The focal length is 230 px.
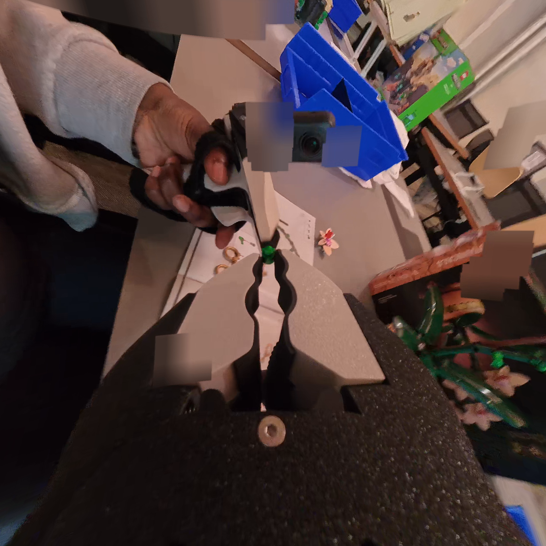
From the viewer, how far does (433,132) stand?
207.6cm

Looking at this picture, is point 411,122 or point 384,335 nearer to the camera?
point 384,335

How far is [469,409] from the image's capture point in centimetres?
27.3

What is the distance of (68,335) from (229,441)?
0.338 metres

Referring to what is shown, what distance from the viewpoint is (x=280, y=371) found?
0.790 ft

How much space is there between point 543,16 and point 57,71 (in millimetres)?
6546

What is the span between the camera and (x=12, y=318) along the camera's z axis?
0.217 meters

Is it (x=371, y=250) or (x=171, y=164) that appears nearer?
(x=171, y=164)

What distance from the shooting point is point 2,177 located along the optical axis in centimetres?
22.8

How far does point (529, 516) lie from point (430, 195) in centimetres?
275.5

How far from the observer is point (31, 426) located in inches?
8.83

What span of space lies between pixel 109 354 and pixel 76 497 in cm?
16.4

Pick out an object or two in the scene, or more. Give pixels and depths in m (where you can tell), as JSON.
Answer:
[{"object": "brown lego box", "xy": [429, 262], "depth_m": 0.343}, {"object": "blue bin", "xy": [339, 96]}, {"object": "grey table", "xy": [369, 236], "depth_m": 0.500}]

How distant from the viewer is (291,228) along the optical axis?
357 millimetres

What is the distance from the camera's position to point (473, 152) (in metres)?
2.543

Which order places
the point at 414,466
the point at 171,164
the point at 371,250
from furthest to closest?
the point at 371,250, the point at 171,164, the point at 414,466

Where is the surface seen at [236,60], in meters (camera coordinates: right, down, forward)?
(-0.074, -0.427, 0.460)

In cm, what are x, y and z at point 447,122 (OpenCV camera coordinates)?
(180.1, -154.9, 236.5)
